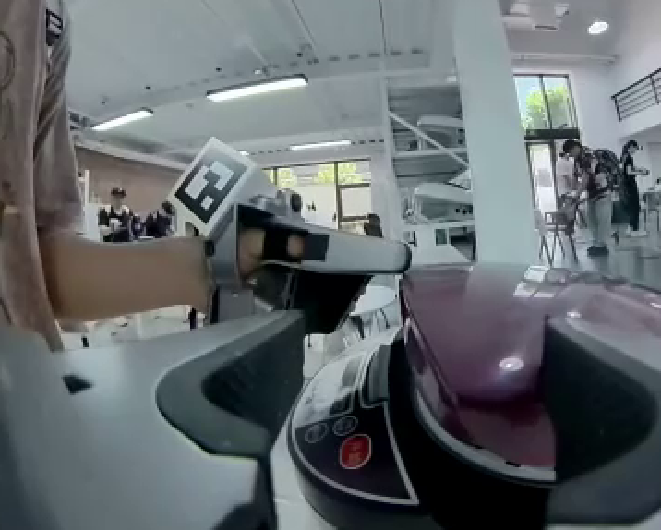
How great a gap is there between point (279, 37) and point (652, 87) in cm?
790.1

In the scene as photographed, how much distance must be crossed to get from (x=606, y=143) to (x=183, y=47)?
28.985ft

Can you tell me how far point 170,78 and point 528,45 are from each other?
24.009 ft

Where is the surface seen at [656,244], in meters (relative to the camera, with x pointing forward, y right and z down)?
(2.115, 4.137, 0.092)

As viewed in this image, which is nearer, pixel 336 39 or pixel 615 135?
pixel 336 39

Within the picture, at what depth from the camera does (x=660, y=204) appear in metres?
2.552

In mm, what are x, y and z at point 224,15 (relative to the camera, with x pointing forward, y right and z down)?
(1897, -1121, -2045)

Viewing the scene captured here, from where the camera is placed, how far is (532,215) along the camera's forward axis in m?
1.084

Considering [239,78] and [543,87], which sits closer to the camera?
[239,78]

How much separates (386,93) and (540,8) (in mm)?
6054

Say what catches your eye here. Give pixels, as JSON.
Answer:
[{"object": "red button", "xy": [353, 455]}, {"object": "black control panel", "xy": [335, 418]}]

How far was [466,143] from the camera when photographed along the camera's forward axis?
1.375 metres

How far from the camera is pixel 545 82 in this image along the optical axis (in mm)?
4626

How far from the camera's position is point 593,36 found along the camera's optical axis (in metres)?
3.236

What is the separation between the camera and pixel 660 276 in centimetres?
150.2

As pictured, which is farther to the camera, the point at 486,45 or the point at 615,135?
the point at 615,135

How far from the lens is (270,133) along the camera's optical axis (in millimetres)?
5220

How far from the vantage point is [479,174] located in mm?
1185
